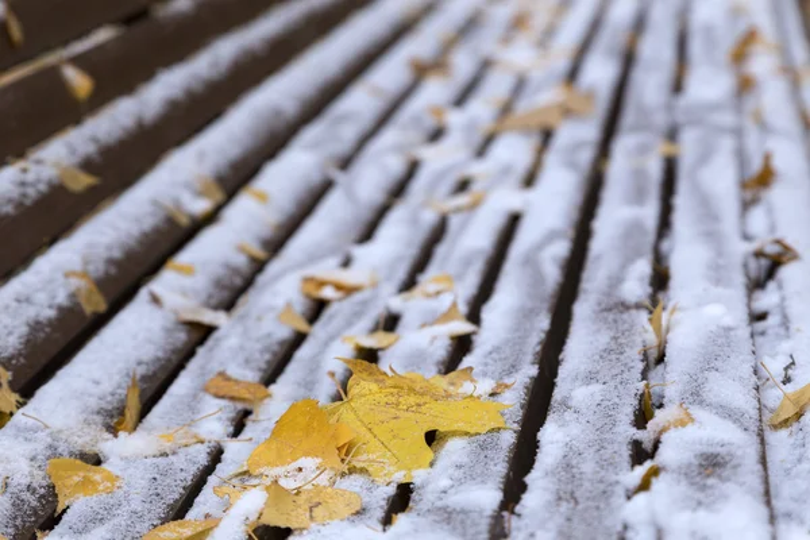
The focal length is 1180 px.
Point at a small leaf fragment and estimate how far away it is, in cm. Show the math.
Pixel: (301, 439)
Edges: (247, 459), (346, 425)
Apparent size = √((346 - 247)² + (459 - 425)²) = 105 px
Physical size ≈ 4.8 cm
Distance = focal length · physical size / apparent size = 1180 · 4.8 / 105 = 53.9 cm
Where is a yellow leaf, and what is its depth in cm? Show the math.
Pixel: (404, 421)
Edges: (330, 420), (501, 416)
Apparent size = √((501 - 330)² + (420 - 416)²) = 171 px
Physical size ≈ 8.0 cm
Distance = focal length · physical size / apparent size = 1180 · 8.0 / 171 = 55.2 cm
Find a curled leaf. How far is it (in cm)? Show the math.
Pixel: (308, 506)
Edges: (262, 512), (362, 502)
Apparent size = √((362 - 262)² + (512 - 502)²) = 100 px
Physical size ≈ 4.4 cm
Distance = focal length · physical size / apparent size = 1180 · 4.4 / 100 = 51.9 cm
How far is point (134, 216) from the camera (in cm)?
70.4
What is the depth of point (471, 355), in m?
0.606
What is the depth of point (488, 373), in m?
0.587
